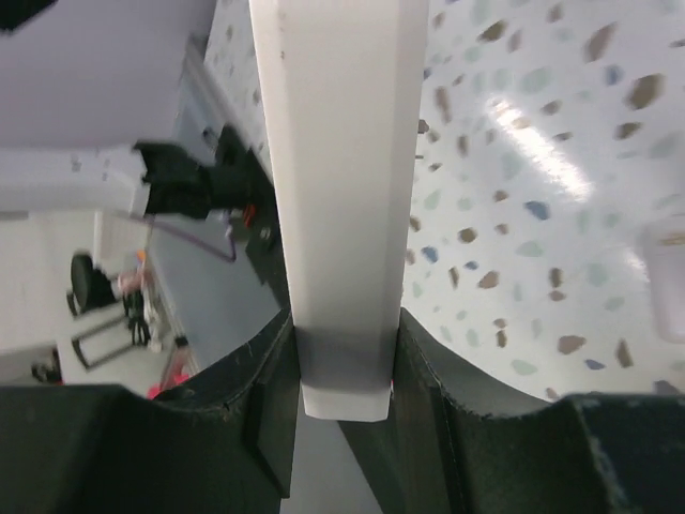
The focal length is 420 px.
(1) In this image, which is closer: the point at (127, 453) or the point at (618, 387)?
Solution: The point at (127, 453)
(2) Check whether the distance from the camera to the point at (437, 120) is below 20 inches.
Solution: Yep
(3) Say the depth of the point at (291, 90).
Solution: 3.0 inches
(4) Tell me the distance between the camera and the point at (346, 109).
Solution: 3.1 inches
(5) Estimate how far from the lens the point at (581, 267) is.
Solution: 10.7 inches
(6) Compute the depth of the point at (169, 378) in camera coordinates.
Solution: 37.8 inches
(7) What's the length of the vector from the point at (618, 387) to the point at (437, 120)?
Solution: 9.1 inches
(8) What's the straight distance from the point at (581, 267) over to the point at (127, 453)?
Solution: 11.4 inches
